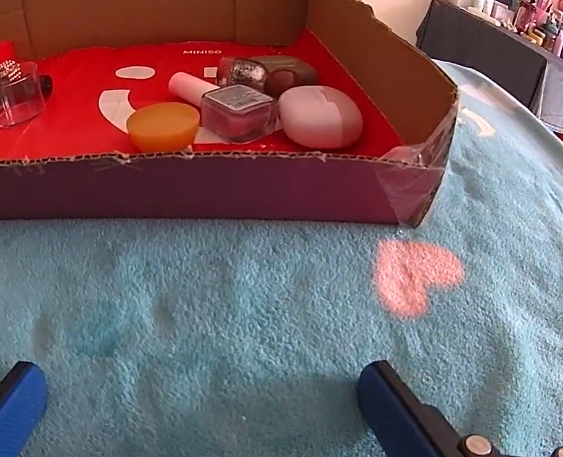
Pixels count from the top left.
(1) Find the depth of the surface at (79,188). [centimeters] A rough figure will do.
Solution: 13cm
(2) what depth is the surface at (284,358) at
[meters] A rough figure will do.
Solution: 0.12m
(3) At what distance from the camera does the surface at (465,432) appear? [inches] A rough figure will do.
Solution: 4in
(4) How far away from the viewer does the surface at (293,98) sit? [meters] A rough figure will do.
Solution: 0.20m
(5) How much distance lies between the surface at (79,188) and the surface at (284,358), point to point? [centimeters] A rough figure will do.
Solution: 10cm
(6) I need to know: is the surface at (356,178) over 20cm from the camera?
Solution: no
